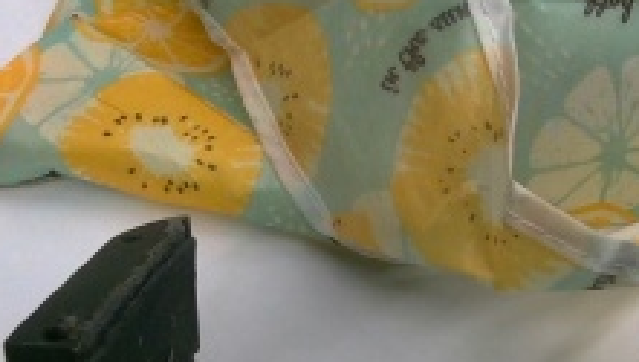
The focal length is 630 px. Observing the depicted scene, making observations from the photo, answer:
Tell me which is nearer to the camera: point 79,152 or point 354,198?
point 354,198

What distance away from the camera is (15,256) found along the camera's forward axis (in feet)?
0.51

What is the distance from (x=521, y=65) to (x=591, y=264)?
42 millimetres

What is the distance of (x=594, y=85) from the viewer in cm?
12.4

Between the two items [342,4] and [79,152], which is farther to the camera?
[79,152]

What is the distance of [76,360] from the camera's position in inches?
2.57

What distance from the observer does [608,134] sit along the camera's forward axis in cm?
13.0

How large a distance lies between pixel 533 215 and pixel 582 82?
0.04m

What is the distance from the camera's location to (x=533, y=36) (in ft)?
0.39

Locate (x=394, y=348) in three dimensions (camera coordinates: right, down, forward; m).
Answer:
(0.017, 0.038, 0.141)

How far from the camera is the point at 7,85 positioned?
16.5 centimetres

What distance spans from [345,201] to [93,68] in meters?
0.08

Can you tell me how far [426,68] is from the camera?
0.12 meters

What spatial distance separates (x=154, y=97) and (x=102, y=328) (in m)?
0.10

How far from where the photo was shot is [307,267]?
153 millimetres

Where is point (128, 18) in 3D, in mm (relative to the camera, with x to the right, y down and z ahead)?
(-55, -47, 190)

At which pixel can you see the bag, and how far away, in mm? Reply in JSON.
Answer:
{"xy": [565, 59], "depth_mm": 121}
